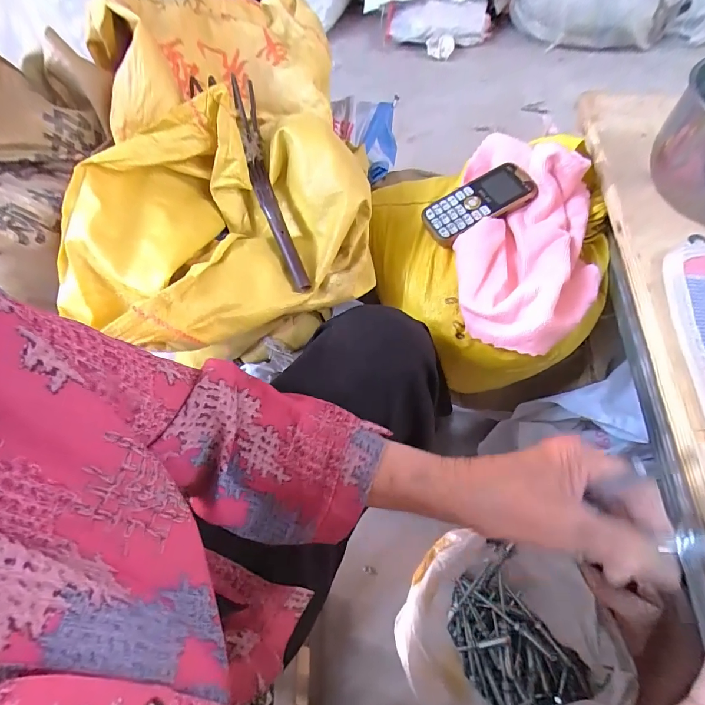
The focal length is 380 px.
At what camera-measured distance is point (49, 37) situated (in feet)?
1.47

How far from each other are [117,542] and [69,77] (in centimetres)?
53.2

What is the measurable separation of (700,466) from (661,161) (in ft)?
1.05

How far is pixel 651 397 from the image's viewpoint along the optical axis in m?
0.38

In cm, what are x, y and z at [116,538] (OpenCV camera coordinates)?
(-13.9, 10.9, 22.4)

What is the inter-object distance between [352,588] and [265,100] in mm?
794

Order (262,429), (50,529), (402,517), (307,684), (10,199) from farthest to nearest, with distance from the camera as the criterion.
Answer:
(402,517)
(307,684)
(10,199)
(262,429)
(50,529)

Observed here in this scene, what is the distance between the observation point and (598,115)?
19.46 inches

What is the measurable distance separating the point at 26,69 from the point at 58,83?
7.1 cm

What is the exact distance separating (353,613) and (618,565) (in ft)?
1.84

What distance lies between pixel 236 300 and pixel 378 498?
232mm

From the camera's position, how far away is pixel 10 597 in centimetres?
15.6

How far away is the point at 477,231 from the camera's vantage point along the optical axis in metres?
0.45

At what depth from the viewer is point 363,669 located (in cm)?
60.5

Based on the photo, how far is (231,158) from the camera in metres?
0.41

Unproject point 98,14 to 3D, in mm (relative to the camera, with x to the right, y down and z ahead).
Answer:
(-279, -371, 419)

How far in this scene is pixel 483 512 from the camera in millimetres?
238

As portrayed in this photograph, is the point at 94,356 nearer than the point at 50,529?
No

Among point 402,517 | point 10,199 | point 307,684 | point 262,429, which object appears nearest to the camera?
point 262,429

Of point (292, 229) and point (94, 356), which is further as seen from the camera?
point (292, 229)

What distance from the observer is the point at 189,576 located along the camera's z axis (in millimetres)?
248

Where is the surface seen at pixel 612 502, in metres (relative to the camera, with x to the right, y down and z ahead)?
(0.153, 0.088, 0.225)
